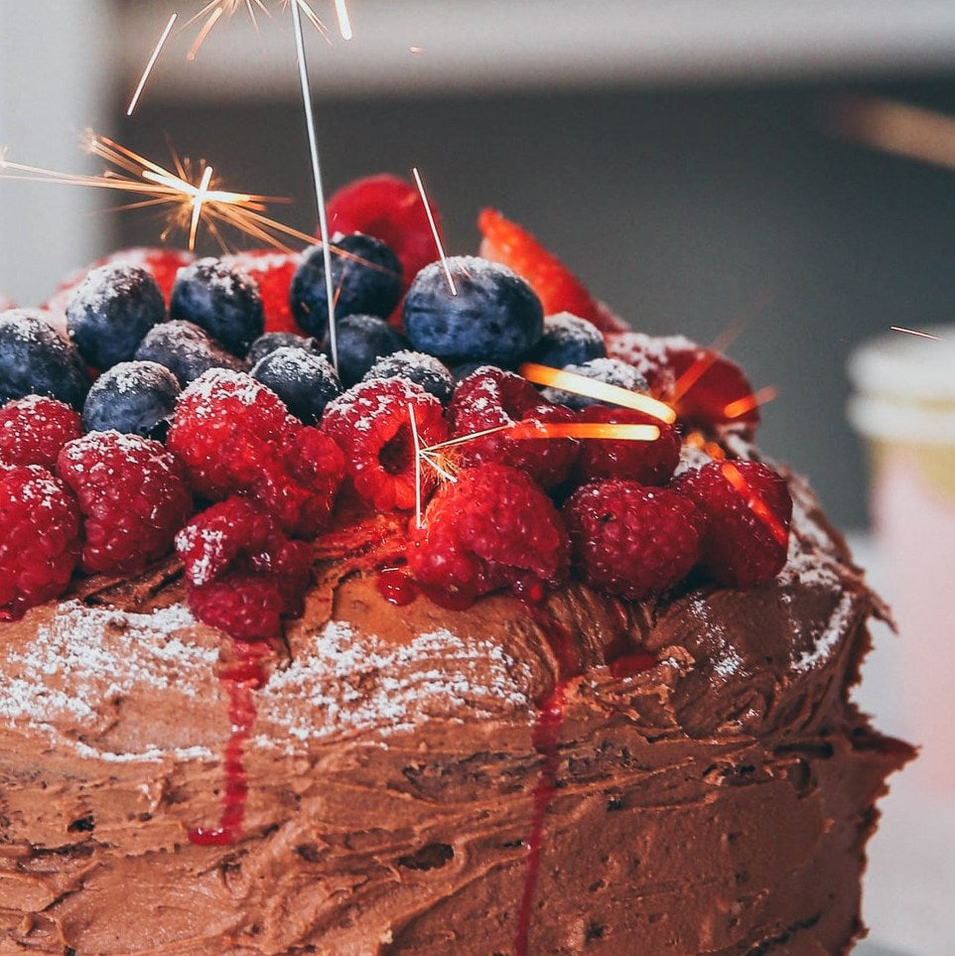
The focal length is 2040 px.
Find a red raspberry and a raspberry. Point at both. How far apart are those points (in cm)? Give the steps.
Red raspberry: pixel (488, 536), depth ≈ 24.9 cm
Raspberry: pixel (256, 451), depth ≈ 25.5 cm
Offset across the image ≈ 3.1 cm
Depth offset = 25.5 - 24.9 = 0.6 cm
Total distance = √(offset across the image² + depth offset²) = √(3.1² + 0.6²) = 3.2 cm
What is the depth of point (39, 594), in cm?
25.2
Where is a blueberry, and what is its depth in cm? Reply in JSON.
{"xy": [473, 313], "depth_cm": 27.4}
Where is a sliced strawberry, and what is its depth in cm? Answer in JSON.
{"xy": [541, 271], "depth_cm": 31.2}
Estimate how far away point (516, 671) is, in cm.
25.2
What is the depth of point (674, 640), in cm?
26.3
